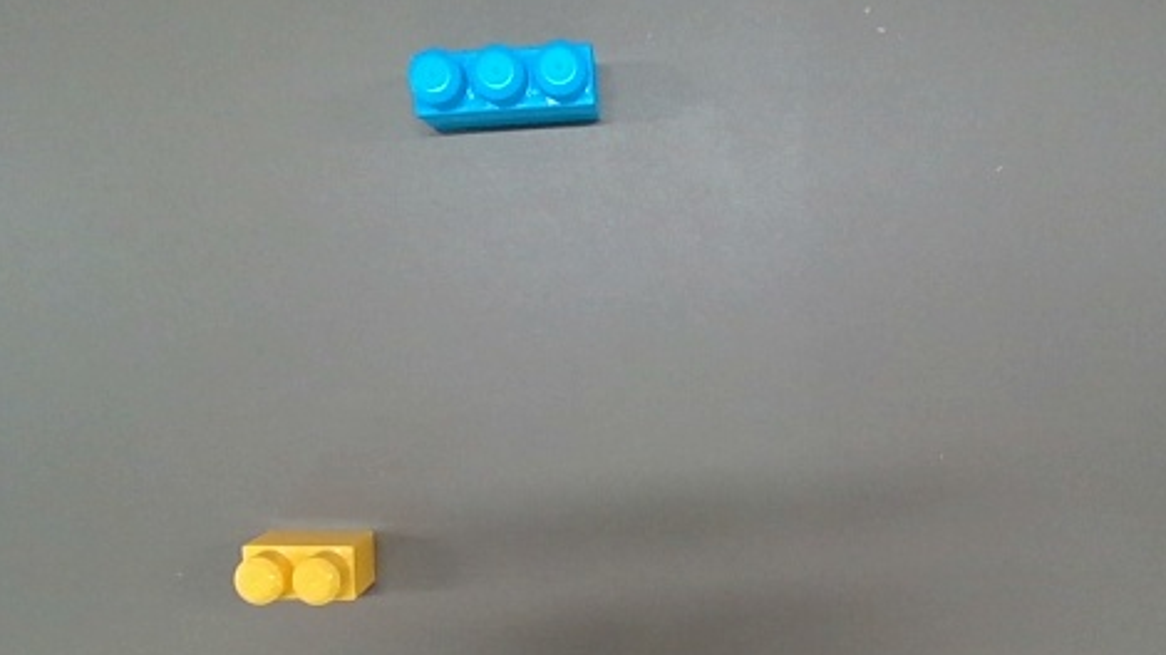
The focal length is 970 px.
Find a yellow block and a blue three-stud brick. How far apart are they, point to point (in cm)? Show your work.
Yellow block: at (286, 564), depth ≈ 52.7 cm
Blue three-stud brick: at (497, 85), depth ≈ 48.8 cm
Offset across the image ≈ 27.8 cm
Depth offset = 52.7 - 48.8 = 3.9 cm
Straight-line distance = sqrt(offset across the image^2 + depth offset^2) = sqrt(27.8^2 + 3.9^2) = 28.1 cm
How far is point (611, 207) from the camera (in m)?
0.545
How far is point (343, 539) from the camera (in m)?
0.553
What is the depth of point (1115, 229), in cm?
54.9
